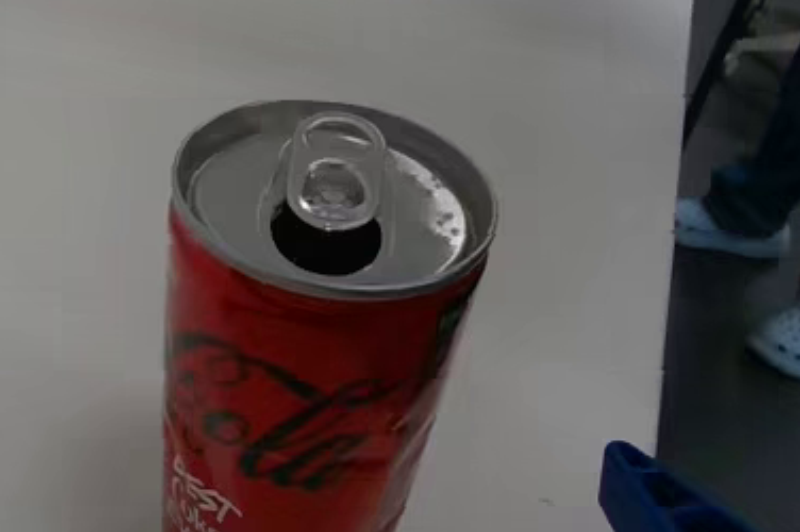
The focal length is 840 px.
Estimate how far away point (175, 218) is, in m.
0.13
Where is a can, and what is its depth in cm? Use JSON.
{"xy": [320, 373], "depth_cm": 12.5}
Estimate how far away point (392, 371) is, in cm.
12.8
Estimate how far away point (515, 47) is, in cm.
43.1
